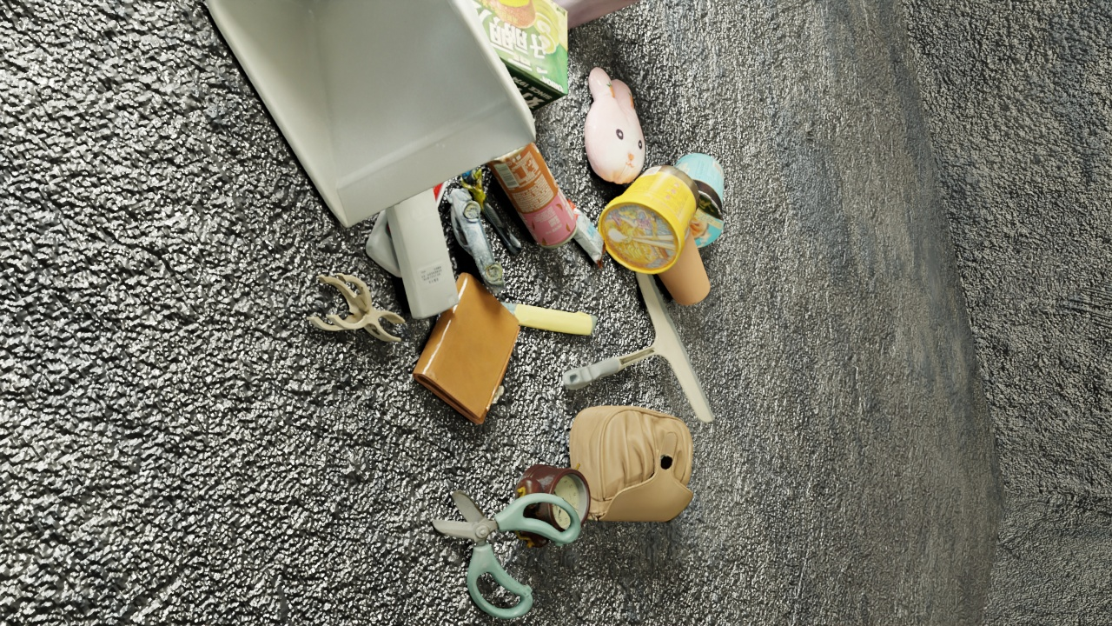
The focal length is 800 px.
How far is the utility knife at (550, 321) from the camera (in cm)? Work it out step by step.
Opposite edges: (504, 306), (596, 318)
Physical size parallel to the image plane ≈ 11.4 cm
Apparent size = √((596 − 504)² + (318 − 306)²) = 93 px
Distance = focal length × physical size / apparent size = 800 × 11.4 / 93 = 98.1 cm
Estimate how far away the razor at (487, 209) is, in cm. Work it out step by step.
Opposite edges: (470, 170), (514, 255)
Physical size parallel to the image plane ≈ 10.8 cm
Apparent size = √((514 − 470)² + (255 − 170)²) = 96 px
Distance = focal length × physical size / apparent size = 800 × 10.8 / 96 = 90.0 cm
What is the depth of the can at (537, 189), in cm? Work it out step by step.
Opposite edges: (510, 153), (564, 244)
Physical size parallel to the image plane ≈ 12.2 cm
Apparent size = √((564 − 510)² + (244 − 153)²) = 106 px
Distance = focal length × physical size / apparent size = 800 × 12.2 / 106 = 92.1 cm
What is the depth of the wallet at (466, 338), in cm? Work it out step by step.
Opposite edges: (493, 294), (442, 400)
Physical size parallel to the image plane ≈ 12.6 cm
Apparent size = √((493 − 442)² + (400 − 294)²) = 118 px
Distance = focal length × physical size / apparent size = 800 × 12.6 / 118 = 85.4 cm
